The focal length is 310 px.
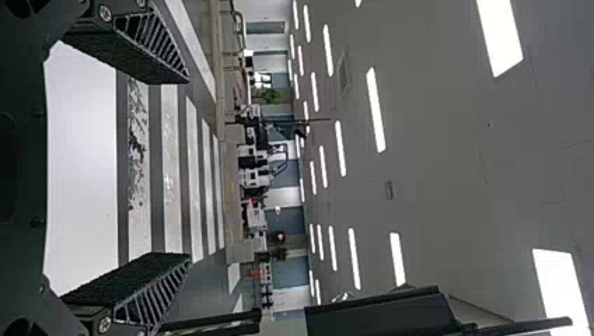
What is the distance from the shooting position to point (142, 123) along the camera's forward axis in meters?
2.58

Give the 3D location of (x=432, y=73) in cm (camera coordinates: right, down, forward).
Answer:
(127.6, -91.4, 296.4)

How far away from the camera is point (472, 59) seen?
7.771ft

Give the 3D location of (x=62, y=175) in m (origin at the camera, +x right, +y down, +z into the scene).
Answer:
(-0.358, 0.014, 0.451)

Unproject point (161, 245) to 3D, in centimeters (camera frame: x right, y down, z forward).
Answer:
(-130.2, 73.6, 281.8)

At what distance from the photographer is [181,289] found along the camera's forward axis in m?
3.26

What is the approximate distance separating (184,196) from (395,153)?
2722 millimetres

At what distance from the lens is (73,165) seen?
48.0cm

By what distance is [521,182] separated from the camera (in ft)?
6.56

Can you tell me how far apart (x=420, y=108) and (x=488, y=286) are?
1799mm

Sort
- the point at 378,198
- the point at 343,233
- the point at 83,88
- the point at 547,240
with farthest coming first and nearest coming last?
the point at 343,233, the point at 378,198, the point at 547,240, the point at 83,88

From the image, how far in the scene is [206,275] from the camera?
14.455ft

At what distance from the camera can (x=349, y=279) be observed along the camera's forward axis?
22.508ft

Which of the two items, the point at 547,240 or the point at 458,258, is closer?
the point at 547,240

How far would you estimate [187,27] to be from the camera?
4.47 m

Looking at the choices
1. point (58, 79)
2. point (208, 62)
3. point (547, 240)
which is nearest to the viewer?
point (58, 79)

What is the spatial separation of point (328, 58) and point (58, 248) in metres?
7.27

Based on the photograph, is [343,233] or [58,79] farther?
[343,233]

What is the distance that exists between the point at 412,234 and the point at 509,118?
1985 mm

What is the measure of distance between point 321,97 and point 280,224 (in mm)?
6324

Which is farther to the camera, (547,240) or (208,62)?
(208,62)

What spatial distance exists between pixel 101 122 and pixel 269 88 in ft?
40.84

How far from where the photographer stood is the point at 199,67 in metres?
5.15
